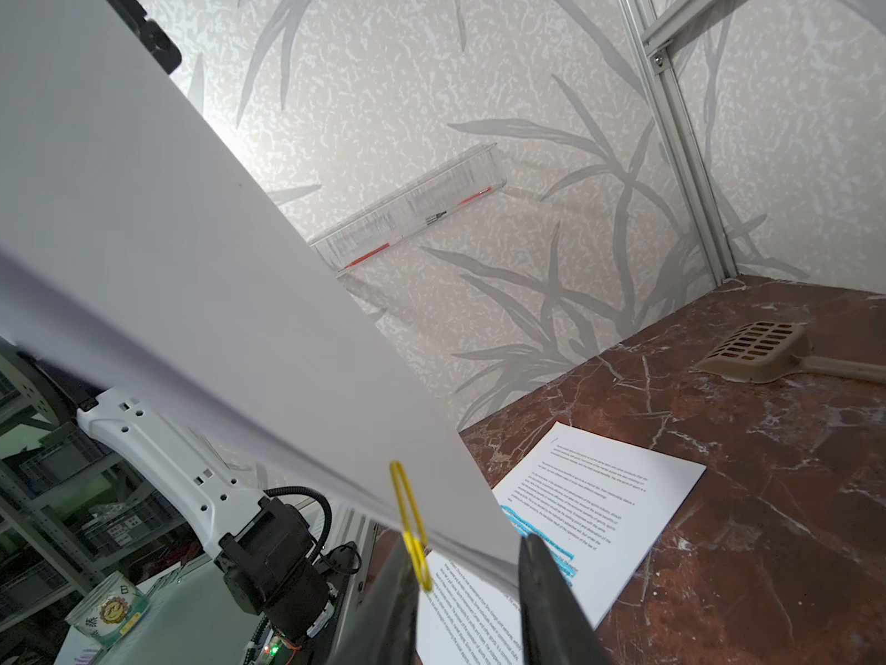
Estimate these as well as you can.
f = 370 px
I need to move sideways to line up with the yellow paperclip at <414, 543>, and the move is 0.5 inches left.
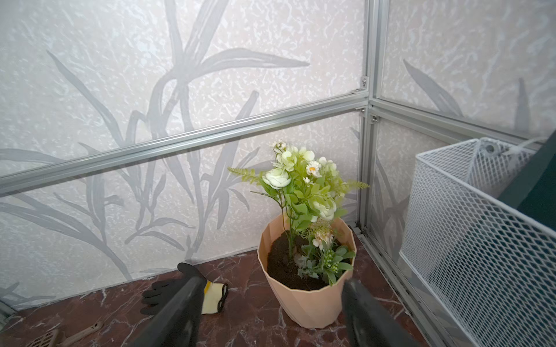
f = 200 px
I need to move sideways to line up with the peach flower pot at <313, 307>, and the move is 3.0 inches right.
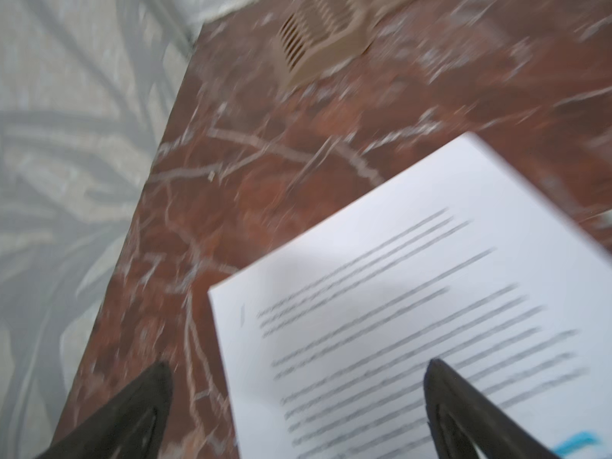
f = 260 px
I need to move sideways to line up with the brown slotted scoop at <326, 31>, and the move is 1.1 inches right.
